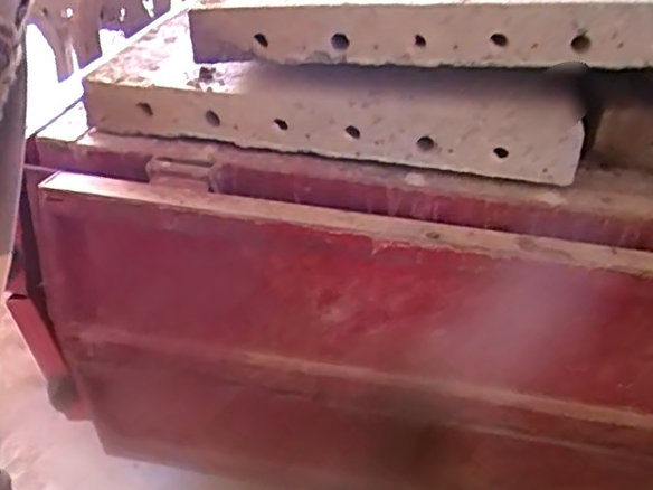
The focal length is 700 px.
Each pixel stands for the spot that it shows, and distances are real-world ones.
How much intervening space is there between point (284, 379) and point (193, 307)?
124 mm

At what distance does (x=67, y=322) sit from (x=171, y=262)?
16.0 cm

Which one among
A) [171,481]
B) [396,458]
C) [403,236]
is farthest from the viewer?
[171,481]

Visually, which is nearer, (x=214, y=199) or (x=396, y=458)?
(x=214, y=199)

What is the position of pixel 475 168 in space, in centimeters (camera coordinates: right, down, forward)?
(14.6, -7.5, 68.0)

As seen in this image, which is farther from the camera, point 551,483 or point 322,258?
point 551,483

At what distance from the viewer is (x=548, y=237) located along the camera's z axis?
635 mm

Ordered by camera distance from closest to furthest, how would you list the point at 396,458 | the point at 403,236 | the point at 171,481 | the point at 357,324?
the point at 403,236 < the point at 357,324 < the point at 396,458 < the point at 171,481

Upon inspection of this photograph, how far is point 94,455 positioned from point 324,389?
0.56 meters

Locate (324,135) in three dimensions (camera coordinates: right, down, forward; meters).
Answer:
(-0.002, -0.105, 0.671)

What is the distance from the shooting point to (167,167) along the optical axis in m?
0.68

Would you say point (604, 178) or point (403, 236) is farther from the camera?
point (604, 178)

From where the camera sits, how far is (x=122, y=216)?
2.177ft

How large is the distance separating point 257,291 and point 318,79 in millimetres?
215

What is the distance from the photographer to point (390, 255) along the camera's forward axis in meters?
0.63

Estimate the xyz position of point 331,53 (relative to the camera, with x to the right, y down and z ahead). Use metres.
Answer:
(0.005, -0.175, 0.635)

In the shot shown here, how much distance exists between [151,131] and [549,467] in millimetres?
537

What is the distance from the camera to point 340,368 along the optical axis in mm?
735

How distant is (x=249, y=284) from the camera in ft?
2.28

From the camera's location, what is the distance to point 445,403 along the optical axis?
733 mm

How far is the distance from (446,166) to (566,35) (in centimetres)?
15.5

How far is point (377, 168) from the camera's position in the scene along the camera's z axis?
2.225 ft

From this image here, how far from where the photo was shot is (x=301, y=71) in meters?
0.66
